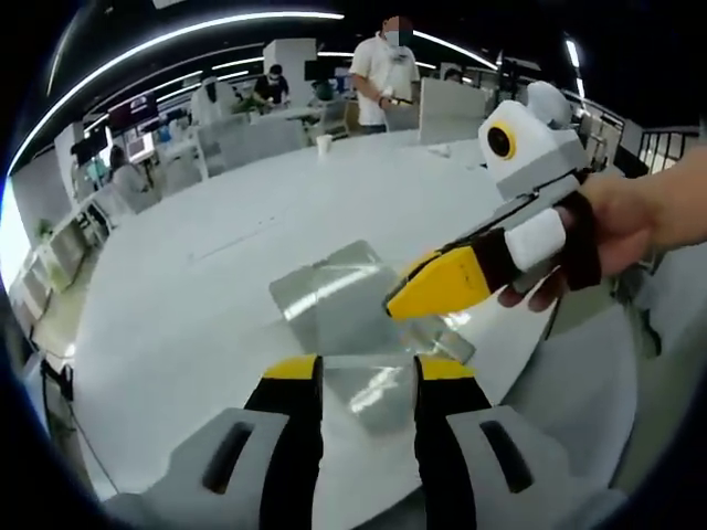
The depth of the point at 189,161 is 1.69 meters.
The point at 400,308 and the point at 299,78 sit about 4.57 meters from each other.
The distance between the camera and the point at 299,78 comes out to 3.17 meters.
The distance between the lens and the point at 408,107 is 1.34 meters.
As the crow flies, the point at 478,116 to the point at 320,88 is 2.57 meters.
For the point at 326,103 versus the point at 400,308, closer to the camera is the point at 400,308.
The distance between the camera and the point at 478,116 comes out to 1.27 meters.
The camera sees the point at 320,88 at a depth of 2.79 meters.
